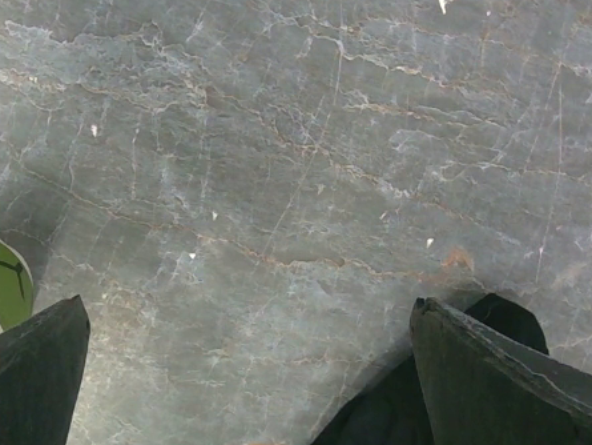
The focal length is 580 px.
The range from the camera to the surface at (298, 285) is 32 cm.
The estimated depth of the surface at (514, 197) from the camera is 34 cm.
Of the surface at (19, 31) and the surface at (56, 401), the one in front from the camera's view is the surface at (56, 401).
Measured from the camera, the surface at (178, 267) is 30 cm away.
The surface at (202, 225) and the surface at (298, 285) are 6 cm apart.
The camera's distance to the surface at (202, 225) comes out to 30 cm.
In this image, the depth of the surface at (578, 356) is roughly 38 cm.
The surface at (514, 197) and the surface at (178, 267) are 19 cm apart.
